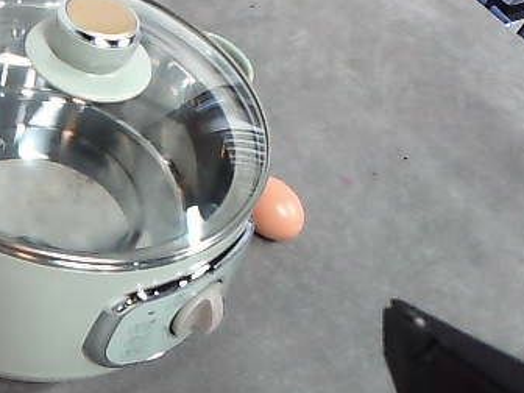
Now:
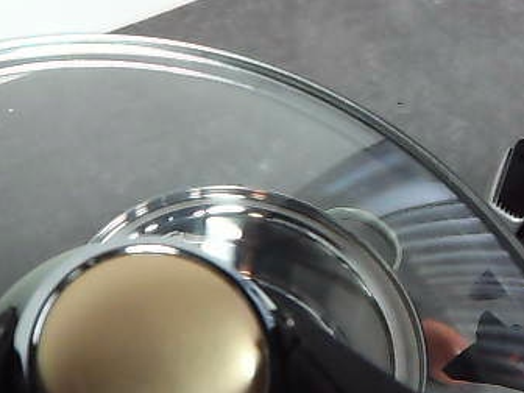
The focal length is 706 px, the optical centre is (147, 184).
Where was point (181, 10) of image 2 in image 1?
out of view
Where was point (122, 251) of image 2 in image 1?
moved
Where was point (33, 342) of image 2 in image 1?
moved
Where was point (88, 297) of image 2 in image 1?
moved
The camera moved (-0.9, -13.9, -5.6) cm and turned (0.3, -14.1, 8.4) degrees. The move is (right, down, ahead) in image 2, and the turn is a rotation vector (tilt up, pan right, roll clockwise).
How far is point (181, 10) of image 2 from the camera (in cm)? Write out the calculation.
In image 1: out of view, so can't triangulate
Depth by eye ≈ 96.3 cm
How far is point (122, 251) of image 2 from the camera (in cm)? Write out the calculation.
In image 1: it moved, so can't triangulate
Depth by eye ≈ 11.6 cm
